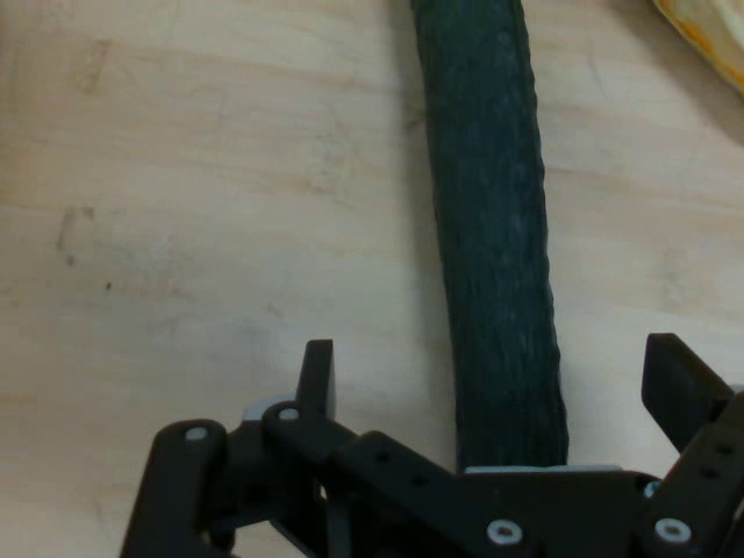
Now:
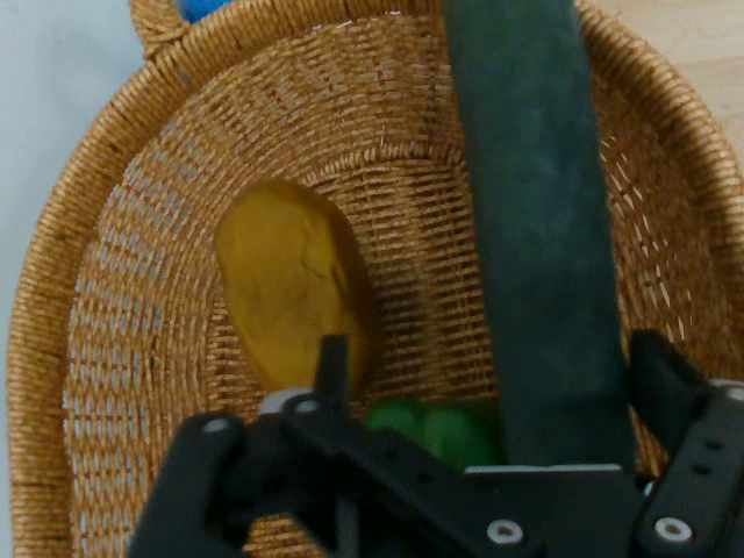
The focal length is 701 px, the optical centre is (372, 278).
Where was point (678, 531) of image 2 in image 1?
on the gripper
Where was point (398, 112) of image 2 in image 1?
out of view
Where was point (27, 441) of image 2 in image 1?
out of view
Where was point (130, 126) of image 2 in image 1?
out of view
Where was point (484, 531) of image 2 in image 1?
on the gripper
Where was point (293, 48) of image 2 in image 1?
out of view
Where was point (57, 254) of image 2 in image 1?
out of view
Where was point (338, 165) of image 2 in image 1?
out of view
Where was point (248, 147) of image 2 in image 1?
out of view
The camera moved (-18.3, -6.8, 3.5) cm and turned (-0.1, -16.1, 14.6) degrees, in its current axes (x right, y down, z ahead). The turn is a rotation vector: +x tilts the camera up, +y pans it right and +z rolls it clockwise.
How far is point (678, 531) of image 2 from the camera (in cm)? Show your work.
Same point in image 1: it moves with the camera, so can't triangulate
Depth ~ 9.4 cm
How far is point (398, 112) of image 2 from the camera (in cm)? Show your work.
Same point in image 1: out of view, so can't triangulate
Depth ~ 29.2 cm
